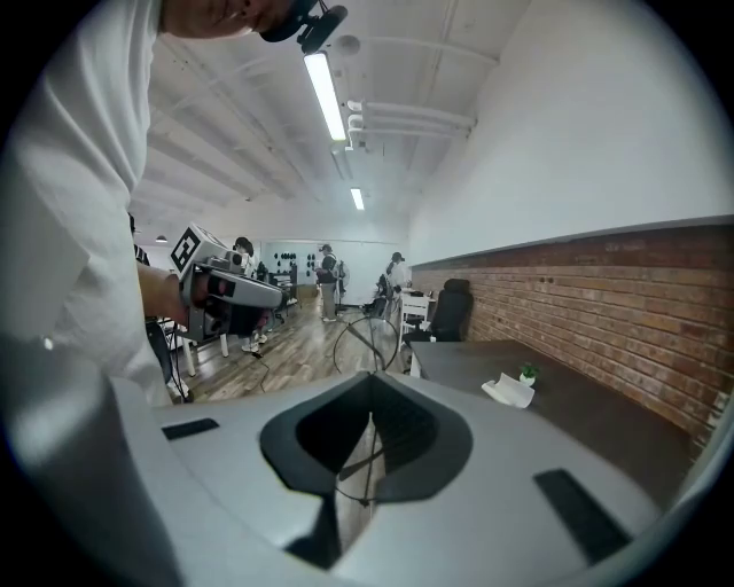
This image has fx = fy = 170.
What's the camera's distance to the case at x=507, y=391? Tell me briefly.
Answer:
Somewhere near 48 centimeters.
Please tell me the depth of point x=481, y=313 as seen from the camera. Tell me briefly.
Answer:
The camera is 156 centimeters from point x=481, y=313.
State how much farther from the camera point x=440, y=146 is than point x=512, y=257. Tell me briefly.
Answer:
Estimated 91 centimeters.
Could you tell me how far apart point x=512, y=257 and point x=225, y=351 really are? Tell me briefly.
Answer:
About 332 centimeters.
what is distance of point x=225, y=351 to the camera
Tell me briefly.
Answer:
182 centimeters, roughly.
